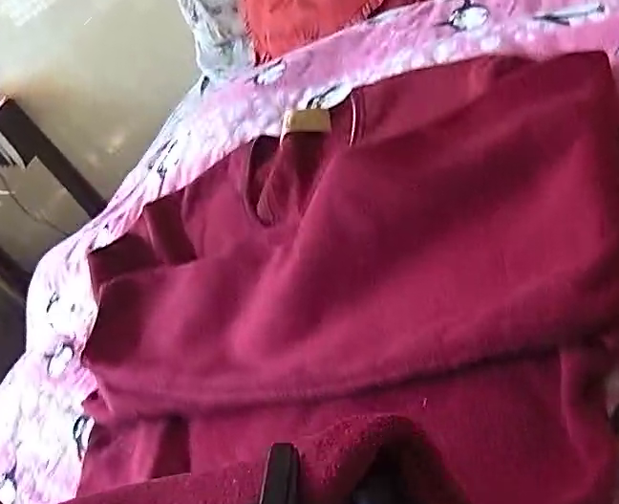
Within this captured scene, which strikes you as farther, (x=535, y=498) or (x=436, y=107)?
(x=436, y=107)

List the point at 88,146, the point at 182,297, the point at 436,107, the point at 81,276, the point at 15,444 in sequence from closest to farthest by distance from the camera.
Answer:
the point at 436,107 < the point at 182,297 < the point at 15,444 < the point at 81,276 < the point at 88,146

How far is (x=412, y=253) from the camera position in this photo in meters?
0.28

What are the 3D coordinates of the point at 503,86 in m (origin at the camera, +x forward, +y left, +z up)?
(0.274, -0.095, 0.083)

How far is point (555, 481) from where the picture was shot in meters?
0.18

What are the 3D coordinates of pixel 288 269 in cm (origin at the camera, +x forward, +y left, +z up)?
(32.0, 1.1, -0.9)

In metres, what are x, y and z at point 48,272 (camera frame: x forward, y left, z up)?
(0.645, 0.305, -0.018)

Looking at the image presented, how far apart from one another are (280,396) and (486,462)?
0.12 metres

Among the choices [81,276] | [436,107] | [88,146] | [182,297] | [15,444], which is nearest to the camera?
[436,107]

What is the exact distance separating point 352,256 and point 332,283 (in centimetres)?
1.8

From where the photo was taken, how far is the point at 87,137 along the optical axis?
1837 millimetres

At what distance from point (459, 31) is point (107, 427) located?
0.39 metres

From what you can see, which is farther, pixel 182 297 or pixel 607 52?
pixel 182 297

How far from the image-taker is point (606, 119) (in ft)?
0.78

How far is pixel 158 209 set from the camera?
1.543 ft

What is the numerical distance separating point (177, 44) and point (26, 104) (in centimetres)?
65.0

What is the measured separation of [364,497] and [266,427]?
218mm

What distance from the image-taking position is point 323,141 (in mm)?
390

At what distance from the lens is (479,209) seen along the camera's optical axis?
10.16 inches

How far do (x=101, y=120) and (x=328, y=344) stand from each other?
1690 mm

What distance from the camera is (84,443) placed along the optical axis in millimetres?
413

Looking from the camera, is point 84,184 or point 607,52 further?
point 84,184

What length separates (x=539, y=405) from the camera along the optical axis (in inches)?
8.28
